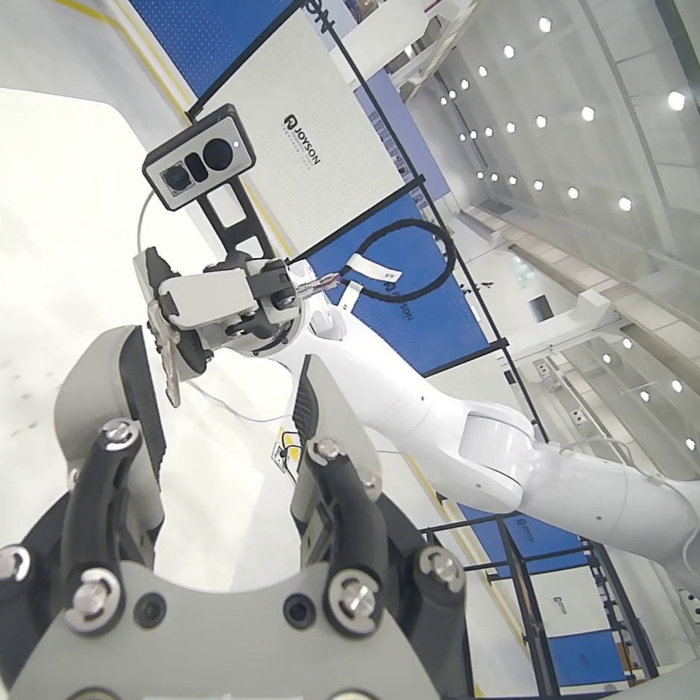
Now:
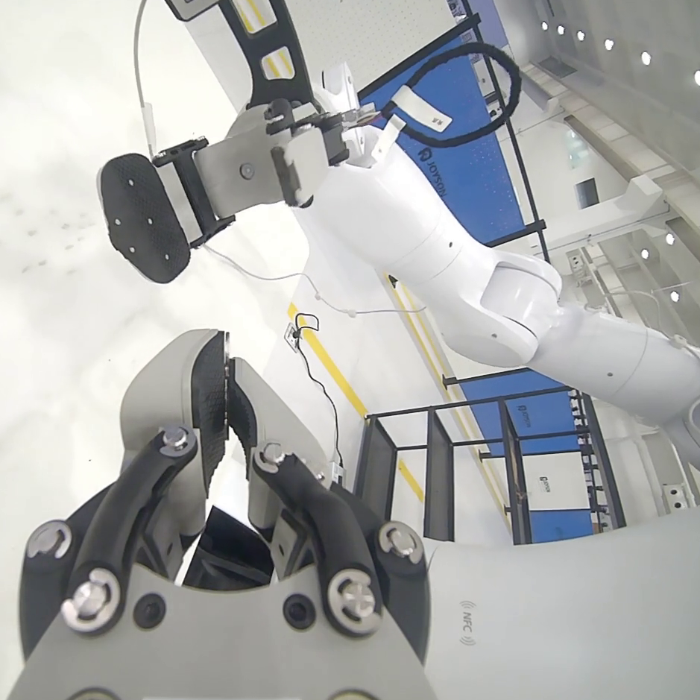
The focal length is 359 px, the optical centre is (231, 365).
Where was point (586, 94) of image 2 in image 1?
[524, 226]
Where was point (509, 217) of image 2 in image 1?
[472, 334]
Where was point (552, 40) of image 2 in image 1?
[488, 186]
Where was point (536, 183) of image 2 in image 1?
[491, 303]
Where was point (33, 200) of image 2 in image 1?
[30, 365]
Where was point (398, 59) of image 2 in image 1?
[357, 212]
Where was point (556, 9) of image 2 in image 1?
[489, 161]
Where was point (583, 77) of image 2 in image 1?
[519, 213]
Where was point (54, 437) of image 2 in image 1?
hidden
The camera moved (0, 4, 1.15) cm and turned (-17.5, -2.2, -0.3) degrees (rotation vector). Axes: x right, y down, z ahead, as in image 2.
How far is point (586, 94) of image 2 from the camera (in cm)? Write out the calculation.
Match in image 1: (524, 226)
Lens distortion: too large to triangulate
Estimated depth ≈ 466.0 cm
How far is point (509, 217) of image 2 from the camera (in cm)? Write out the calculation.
Match in image 1: (472, 334)
Lens distortion: too large to triangulate
Estimated depth ≈ 255.0 cm
